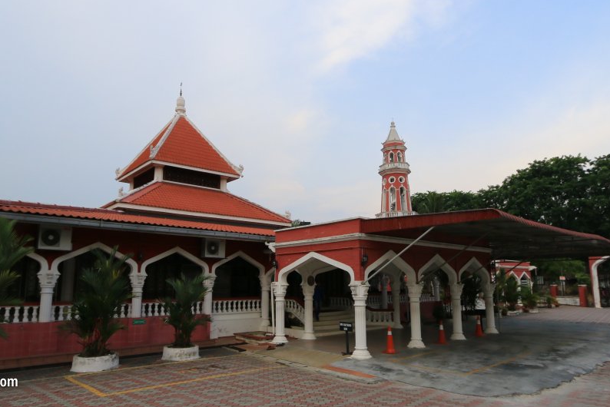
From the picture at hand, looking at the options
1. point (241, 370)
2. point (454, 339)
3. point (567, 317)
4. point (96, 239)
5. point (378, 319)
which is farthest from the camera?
point (567, 317)

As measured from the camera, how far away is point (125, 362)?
35.4 ft

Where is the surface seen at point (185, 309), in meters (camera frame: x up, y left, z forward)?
(-3.09, 3.47, 11.24)

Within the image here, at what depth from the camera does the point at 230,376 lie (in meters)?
9.30

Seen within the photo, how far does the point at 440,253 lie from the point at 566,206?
144ft

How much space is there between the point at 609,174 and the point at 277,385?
175ft

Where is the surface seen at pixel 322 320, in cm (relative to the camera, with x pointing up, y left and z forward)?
(-489, -67, 1645)

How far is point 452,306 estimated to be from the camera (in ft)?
48.5

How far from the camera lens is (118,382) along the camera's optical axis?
28.3 ft

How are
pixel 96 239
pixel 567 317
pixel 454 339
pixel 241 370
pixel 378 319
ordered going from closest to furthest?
1. pixel 241 370
2. pixel 96 239
3. pixel 454 339
4. pixel 378 319
5. pixel 567 317

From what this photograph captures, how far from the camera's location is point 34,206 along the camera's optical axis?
12041 mm

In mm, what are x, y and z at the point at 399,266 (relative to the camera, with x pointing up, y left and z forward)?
(-2042, -2966, 12815)

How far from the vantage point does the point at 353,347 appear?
41.2ft

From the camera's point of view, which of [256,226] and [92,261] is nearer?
[92,261]

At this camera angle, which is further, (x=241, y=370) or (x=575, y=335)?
(x=575, y=335)

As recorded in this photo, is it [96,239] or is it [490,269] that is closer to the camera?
[96,239]

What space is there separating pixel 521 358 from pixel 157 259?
11.5 m

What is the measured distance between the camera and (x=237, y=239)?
1424cm

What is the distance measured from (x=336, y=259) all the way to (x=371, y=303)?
8.53m

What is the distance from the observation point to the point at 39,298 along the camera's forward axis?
11796 millimetres

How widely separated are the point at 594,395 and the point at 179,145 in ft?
62.2

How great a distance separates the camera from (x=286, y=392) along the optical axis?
805 cm

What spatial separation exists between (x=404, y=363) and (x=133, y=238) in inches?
354
